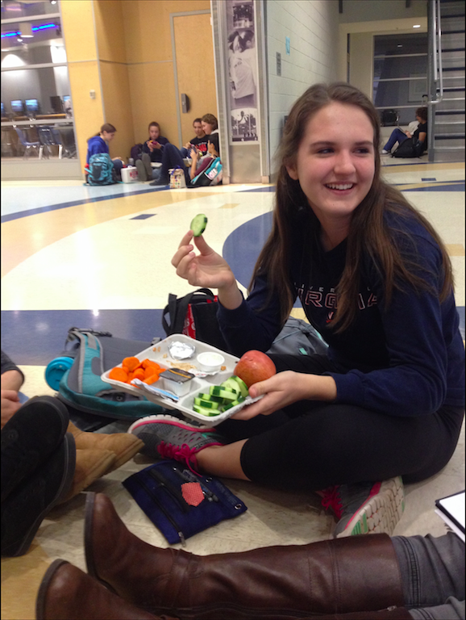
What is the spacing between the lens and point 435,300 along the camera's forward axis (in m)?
0.92

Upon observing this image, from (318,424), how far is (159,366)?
1.19ft

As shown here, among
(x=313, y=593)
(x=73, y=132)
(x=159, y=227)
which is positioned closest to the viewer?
(x=313, y=593)

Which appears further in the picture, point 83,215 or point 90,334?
point 83,215

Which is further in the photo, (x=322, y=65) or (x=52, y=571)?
(x=322, y=65)

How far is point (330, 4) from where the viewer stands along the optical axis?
113 cm

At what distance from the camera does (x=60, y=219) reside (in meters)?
3.34

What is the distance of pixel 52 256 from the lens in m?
1.79

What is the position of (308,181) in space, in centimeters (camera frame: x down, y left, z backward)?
(-23, -14, -95)

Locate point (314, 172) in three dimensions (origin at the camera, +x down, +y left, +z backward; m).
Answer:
(-0.24, -0.14, -0.92)

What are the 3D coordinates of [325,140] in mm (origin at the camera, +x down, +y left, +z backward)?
(-289, -157, -901)

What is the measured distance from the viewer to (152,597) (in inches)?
31.8

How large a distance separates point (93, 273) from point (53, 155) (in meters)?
1.63

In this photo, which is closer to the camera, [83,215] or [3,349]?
[3,349]

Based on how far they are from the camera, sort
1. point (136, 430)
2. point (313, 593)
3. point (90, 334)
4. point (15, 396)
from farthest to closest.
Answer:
1. point (90, 334)
2. point (136, 430)
3. point (313, 593)
4. point (15, 396)

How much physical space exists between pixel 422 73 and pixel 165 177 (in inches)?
87.2

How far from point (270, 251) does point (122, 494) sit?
0.61 meters

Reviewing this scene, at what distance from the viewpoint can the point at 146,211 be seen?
396cm

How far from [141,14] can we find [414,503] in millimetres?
1149

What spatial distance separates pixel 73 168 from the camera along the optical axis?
4.41 feet

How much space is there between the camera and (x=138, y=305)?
224 cm

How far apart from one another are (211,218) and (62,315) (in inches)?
71.2

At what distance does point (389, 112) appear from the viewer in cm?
108
